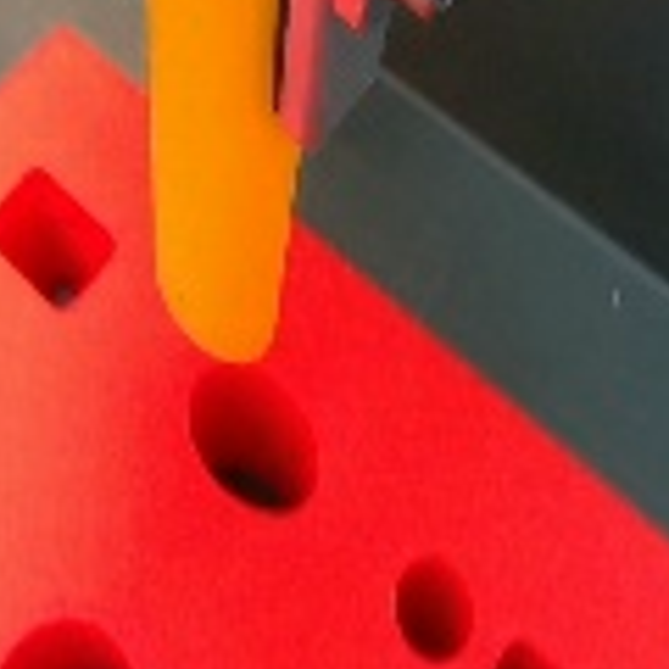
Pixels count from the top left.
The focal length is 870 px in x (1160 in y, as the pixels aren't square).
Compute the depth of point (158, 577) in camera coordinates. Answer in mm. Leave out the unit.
212
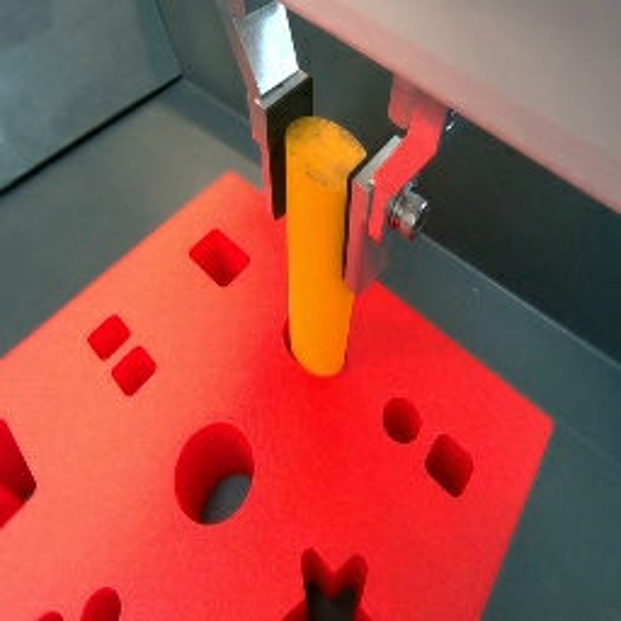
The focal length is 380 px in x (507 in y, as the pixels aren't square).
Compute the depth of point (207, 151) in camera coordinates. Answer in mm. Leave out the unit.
365
